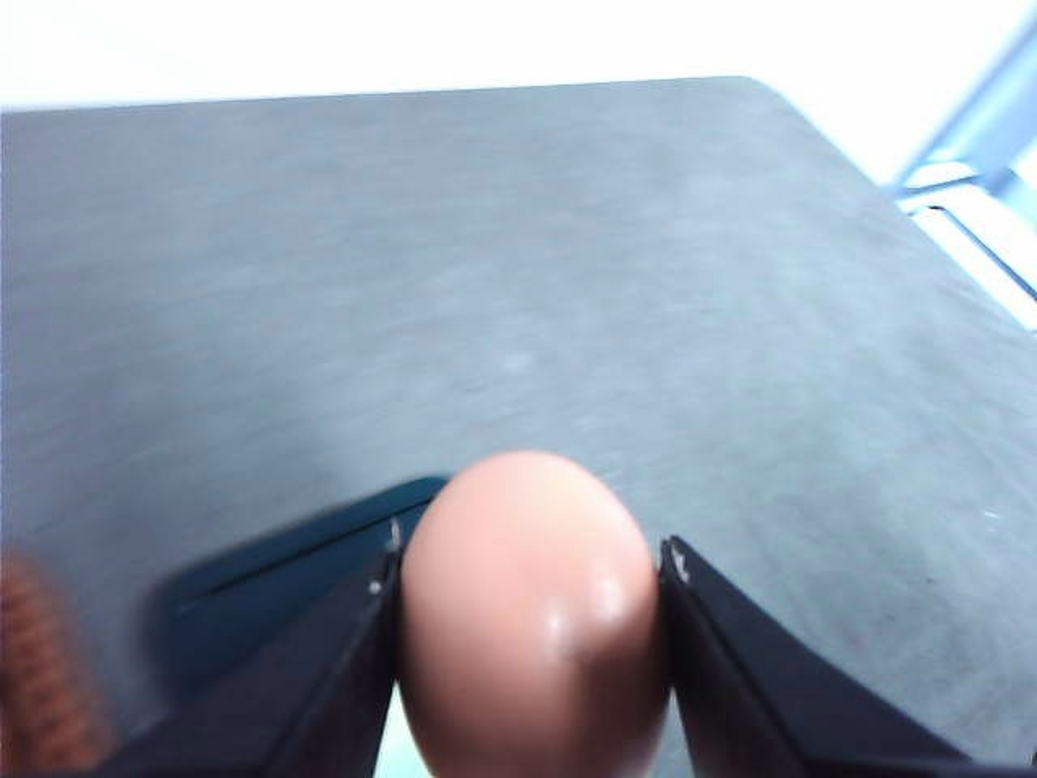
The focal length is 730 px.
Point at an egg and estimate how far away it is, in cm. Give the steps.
Position in the image: (535, 655)
Edges: (401, 614), (660, 614)
Size in the image = 660 - 401 = 259 px
Physical size ≈ 3.8 cm
Distance from the camera = focal length · physical size / size in the image = 730 · 3.8 / 259 = 10.7 cm
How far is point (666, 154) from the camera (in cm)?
69.8
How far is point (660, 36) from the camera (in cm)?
71.6
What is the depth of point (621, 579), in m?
0.108
